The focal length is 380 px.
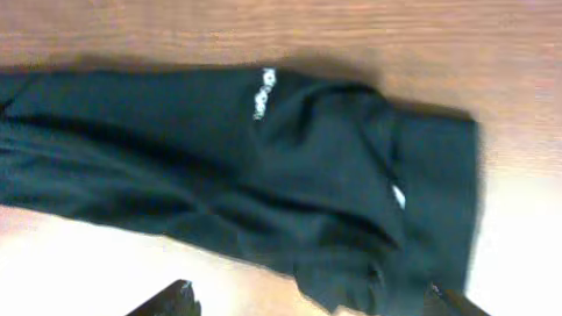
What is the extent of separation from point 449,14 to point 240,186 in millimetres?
228

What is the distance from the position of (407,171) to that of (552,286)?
0.513ft

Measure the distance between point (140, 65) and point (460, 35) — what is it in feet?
1.01

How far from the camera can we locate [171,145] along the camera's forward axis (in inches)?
14.79

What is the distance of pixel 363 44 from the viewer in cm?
32.5

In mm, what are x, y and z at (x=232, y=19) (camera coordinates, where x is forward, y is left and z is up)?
(361, 45, 131)

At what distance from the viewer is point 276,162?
12.62 inches

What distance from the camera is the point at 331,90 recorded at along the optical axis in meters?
0.30

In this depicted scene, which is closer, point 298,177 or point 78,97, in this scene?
point 298,177

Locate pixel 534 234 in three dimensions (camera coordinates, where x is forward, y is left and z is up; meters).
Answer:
(0.298, -0.212, -0.064)

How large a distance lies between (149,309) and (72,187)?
1.351 ft

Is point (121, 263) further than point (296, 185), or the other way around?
point (121, 263)

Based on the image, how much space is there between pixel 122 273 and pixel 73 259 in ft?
0.23

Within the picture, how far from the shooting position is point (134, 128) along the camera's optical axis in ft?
1.28

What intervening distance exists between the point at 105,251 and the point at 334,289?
0.902ft

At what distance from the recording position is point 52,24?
429mm

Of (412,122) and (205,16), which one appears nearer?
(412,122)

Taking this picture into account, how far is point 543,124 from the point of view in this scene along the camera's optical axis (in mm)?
286

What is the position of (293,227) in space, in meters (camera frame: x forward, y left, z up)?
(0.315, -0.011, -0.058)

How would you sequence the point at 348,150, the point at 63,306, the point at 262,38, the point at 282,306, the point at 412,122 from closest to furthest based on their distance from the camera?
the point at 348,150 < the point at 412,122 < the point at 262,38 < the point at 282,306 < the point at 63,306

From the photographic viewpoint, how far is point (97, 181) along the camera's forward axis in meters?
0.42

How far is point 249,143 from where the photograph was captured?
1.112 ft

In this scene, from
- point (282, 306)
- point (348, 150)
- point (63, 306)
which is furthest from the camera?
point (63, 306)
